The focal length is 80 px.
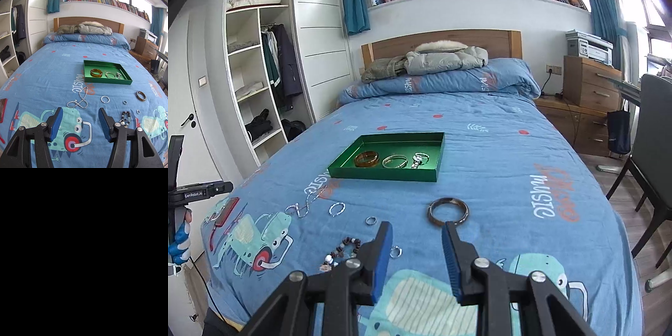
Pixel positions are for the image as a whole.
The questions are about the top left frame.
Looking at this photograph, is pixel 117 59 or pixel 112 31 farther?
pixel 112 31

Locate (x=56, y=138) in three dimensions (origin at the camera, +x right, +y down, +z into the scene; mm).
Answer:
(-93, 188, 218)

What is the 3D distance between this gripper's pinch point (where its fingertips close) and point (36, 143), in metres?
0.091

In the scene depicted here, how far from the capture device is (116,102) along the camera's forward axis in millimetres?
340

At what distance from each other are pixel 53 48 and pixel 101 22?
122.5 centimetres

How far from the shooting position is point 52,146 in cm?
19.0

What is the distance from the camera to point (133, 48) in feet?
5.396

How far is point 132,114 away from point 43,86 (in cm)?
46.7

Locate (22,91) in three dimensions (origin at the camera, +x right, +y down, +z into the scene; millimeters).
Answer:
(-344, 41, 349)

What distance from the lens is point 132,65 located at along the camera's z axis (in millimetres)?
708

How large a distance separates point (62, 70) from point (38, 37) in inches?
54.74

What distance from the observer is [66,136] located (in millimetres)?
229

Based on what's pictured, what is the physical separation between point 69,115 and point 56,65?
40.6 centimetres

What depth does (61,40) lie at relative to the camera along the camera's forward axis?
1.161m

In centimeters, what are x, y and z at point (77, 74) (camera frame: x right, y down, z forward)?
(-3.8, -5.7, 47.6)

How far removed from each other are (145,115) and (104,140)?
0.802 ft

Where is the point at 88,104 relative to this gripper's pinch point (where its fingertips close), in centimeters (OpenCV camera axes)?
(2.4, 4.4, 19.9)

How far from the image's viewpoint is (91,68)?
0.544 m

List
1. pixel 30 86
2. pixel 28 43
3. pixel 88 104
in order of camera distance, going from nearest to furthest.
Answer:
pixel 88 104 → pixel 30 86 → pixel 28 43

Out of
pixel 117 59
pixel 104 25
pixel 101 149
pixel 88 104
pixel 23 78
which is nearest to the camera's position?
pixel 101 149

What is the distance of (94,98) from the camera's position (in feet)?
1.157

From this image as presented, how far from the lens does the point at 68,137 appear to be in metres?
0.226

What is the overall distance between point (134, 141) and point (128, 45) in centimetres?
159.6

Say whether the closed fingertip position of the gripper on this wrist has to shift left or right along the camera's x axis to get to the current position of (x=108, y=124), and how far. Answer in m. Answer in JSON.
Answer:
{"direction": "right", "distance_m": 0.034}

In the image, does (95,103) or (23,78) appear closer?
(95,103)

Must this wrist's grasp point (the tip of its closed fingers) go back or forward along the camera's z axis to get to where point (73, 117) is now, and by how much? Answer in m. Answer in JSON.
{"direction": "forward", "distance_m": 0.153}

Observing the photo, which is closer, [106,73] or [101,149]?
[101,149]
